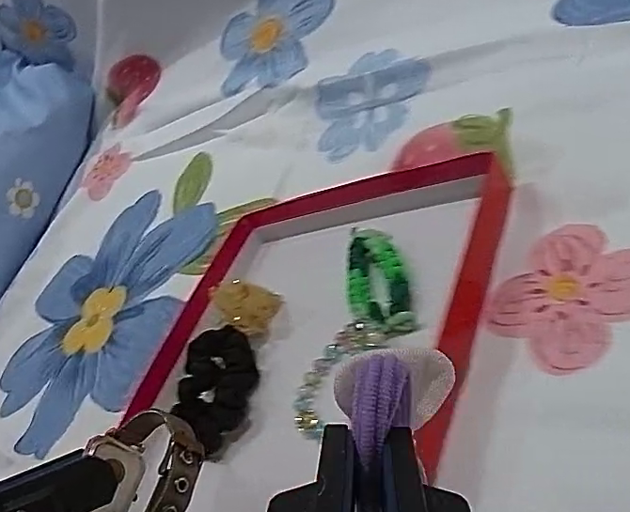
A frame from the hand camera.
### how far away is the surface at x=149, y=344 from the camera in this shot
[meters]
About 0.420 m.

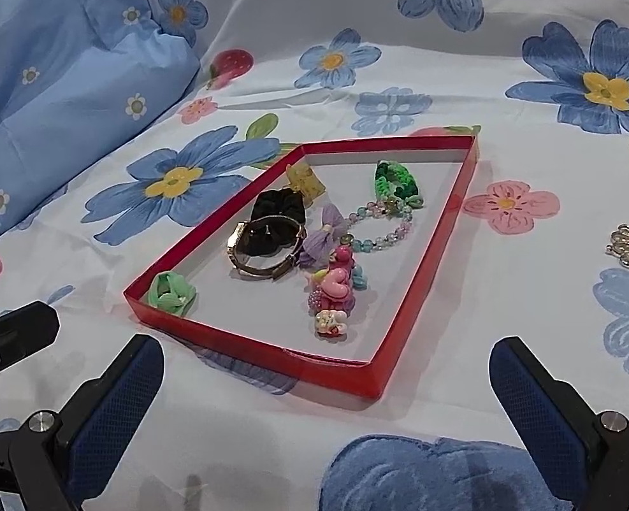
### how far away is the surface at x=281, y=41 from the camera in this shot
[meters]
About 0.643 m.

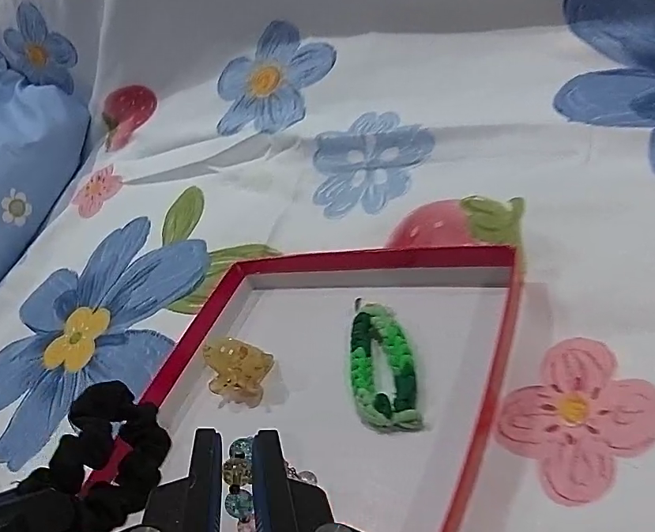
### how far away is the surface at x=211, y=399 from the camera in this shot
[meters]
About 0.303 m.

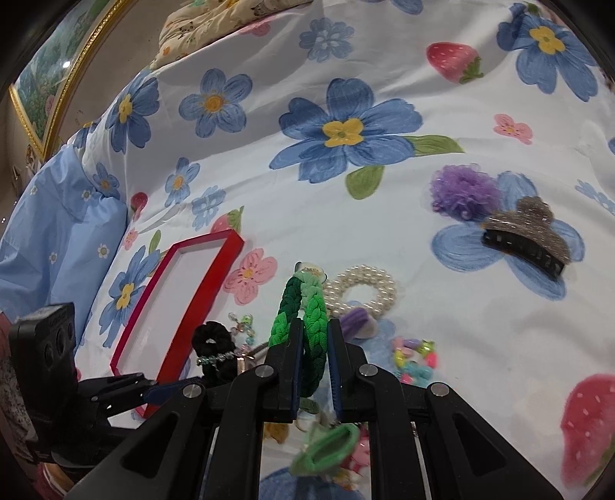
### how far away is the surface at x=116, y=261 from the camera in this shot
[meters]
About 0.563 m.

